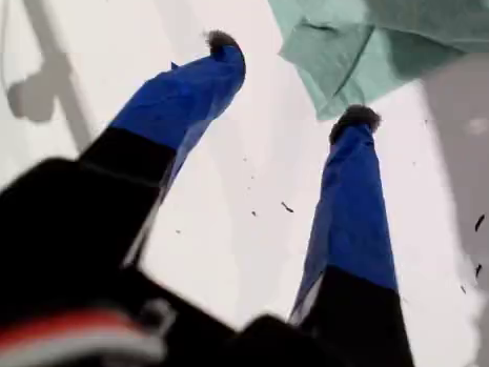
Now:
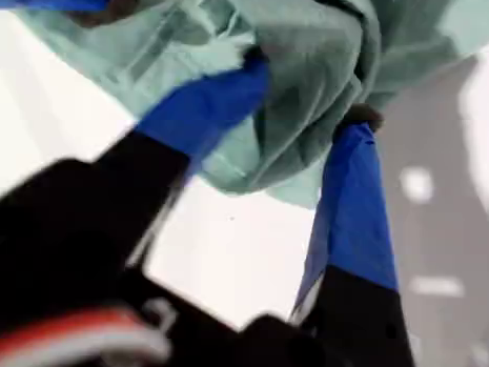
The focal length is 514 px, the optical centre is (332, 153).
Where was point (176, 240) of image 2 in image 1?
[308, 113]
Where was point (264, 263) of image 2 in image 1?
[399, 141]
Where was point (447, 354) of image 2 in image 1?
out of view
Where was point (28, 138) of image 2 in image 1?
[168, 0]
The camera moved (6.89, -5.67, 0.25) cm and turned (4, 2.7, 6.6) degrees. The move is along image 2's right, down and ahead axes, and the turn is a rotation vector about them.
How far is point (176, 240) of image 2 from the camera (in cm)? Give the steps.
In image 1: (308, 113)
Lens distortion: small
Without the rotation = (308, 113) rotated by (-4, -2.7, -6.6) degrees = (281, 153)
Disparity in x = 281 − 176 = 105 px
Pixels from centre = 281 − 332 = -51 px
Depth = (focal length × move right − pixels from centre × move ahead) ÷ disparity = (514 × 6.89 − (-51) × 0.25) ÷ 105 = (3541.46 − (-12.75)) ÷ 105 = 3554.21 ÷ 105 = 33.8 cm
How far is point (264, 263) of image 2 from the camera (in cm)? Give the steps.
In image 1: (399, 141)
Lens distortion: small
Without the rotation = (399, 141) rotated by (-4, -2.7, -6.6) degrees = (375, 171)
Disparity in x = 375 − 264 = 111 px
Pixels from centre = 375 − 332 = 43 px
Depth = (focal length × move right − pixels from centre × move ahead) ÷ disparity = (514 × 6.89 − 43 × 0.25) ÷ 111 = (3541.46 − 10.75) ÷ 111 = 3530.71 ÷ 111 = 31.8 cm
